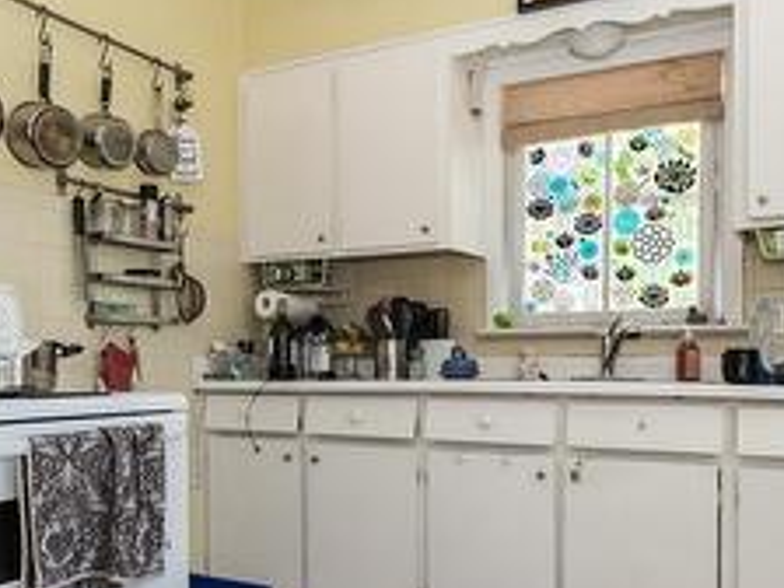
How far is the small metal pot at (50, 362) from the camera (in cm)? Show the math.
Endpoints: (72, 341), (32, 393)
True size ≈ 19.4 cm
Size in pixels = √((72 − 32)² + (393 − 341)²) = 66 px
Focal length ≈ 800 px
Depth = focal length × true size / size in pixels = 800 × 19.4 / 66 = 235.2 cm
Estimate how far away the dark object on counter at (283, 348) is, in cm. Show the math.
Endpoints: (283, 316), (283, 380)
True size ≈ 25.6 cm
Size in pixels = 380 − 316 = 64 px
Depth = focal length × true size / size in pixels = 800 × 25.6 / 64 = 320.0 cm
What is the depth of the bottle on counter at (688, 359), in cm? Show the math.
Endpoints: (688, 329), (688, 382)
True size ≈ 17.8 cm
Size in pixels = 382 − 329 = 53 px
Depth = focal length × true size / size in pixels = 800 × 17.8 / 53 = 268.7 cm
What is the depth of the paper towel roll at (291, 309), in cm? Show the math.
Endpoints: (253, 305), (320, 310)
True size ≈ 27.3 cm
Size in pixels = √((320 − 253)² + (310 − 305)²) = 67 px
Depth = focal length × true size / size in pixels = 800 × 27.3 / 67 = 326.0 cm
